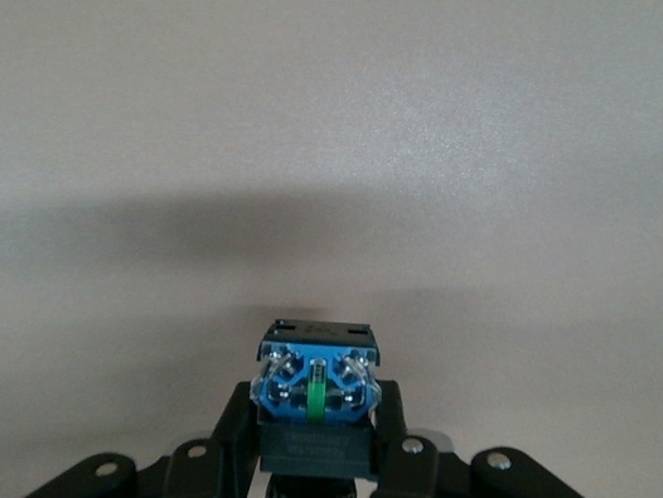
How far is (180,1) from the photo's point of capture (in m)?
0.188

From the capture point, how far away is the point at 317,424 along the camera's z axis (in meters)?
0.138

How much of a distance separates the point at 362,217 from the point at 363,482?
0.371 ft

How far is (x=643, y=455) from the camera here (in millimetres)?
212

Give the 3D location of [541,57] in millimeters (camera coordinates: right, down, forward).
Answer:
(85, -77, 190)

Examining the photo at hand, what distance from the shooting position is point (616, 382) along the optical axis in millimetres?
208

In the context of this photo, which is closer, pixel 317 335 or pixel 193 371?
pixel 317 335

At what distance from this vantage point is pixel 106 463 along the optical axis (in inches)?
4.42

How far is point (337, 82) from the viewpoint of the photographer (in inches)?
7.56

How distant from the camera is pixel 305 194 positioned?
0.649 ft

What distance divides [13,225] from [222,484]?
5.84 inches

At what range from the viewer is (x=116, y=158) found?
19.6cm

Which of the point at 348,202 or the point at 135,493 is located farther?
the point at 348,202

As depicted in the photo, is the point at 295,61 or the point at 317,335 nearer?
the point at 317,335

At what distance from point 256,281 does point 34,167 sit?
100 millimetres

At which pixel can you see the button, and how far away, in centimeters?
(315, 395), 13.8 centimeters

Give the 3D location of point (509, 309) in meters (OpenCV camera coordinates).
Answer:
(0.075, 0.025, 0.204)

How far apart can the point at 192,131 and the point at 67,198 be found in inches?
2.26
